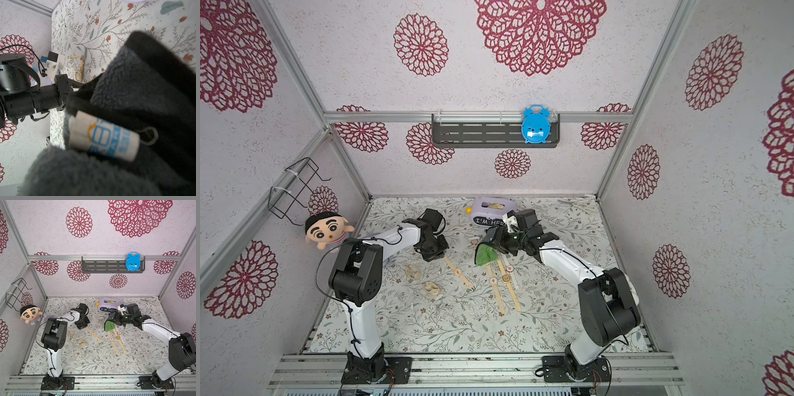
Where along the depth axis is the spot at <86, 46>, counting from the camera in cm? 35.3 cm
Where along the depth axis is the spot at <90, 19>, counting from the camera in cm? 33.4 cm
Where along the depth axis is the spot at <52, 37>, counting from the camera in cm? 57.4 cm
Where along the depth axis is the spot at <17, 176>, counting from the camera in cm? 63.3 cm
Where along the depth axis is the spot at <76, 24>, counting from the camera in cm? 39.0 cm
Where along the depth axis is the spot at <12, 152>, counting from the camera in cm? 59.8 cm
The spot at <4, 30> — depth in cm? 49.2 cm
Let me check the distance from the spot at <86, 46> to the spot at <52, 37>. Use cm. 34.5 cm
